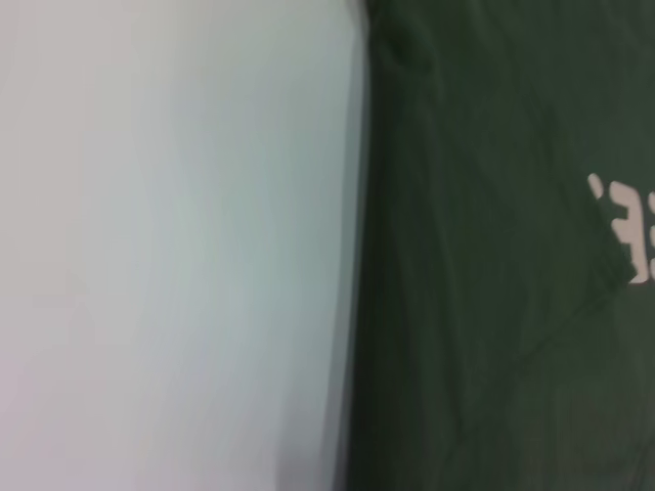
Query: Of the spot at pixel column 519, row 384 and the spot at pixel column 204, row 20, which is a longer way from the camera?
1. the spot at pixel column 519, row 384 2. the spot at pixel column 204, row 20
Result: 1
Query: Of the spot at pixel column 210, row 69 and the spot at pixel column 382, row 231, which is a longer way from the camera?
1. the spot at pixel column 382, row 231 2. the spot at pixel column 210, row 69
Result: 1
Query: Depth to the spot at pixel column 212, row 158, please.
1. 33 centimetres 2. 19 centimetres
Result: 2
